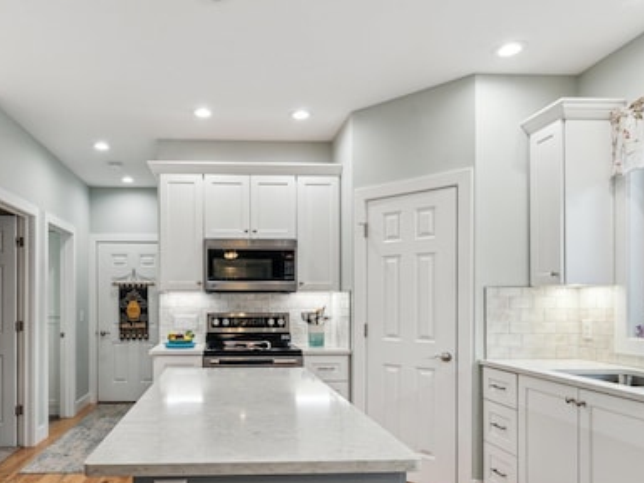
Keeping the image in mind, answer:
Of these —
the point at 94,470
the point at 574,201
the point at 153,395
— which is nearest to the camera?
the point at 94,470

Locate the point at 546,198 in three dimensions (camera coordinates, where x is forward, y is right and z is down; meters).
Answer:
(3.28, 1.33, -0.25)

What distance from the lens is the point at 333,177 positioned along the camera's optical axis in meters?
4.41

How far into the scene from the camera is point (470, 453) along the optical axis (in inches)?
129

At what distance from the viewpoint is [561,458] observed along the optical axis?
2.59m

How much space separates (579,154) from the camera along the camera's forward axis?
3180mm

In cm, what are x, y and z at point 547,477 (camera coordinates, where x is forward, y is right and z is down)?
(267, 114, 122)

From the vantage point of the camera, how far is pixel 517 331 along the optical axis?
11.1ft

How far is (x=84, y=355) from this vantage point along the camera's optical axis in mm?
5473

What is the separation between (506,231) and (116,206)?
4520 millimetres

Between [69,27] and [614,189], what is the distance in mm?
3210

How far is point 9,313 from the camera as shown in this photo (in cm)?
400

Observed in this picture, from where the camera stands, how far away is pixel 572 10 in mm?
2828

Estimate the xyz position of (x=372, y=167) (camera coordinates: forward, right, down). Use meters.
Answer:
(3.96, 0.35, -0.55)

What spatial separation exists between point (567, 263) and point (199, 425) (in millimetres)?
2495

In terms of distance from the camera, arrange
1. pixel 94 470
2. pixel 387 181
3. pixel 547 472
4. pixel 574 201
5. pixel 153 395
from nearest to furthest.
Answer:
pixel 94 470
pixel 153 395
pixel 547 472
pixel 574 201
pixel 387 181

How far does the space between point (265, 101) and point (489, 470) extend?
292cm

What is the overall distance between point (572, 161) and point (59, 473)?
4023mm

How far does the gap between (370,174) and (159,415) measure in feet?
9.28

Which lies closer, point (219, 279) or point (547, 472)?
point (547, 472)

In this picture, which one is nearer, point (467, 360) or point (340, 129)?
point (467, 360)

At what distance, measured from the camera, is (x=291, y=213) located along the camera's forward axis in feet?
14.2

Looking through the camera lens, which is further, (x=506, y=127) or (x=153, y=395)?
(x=506, y=127)
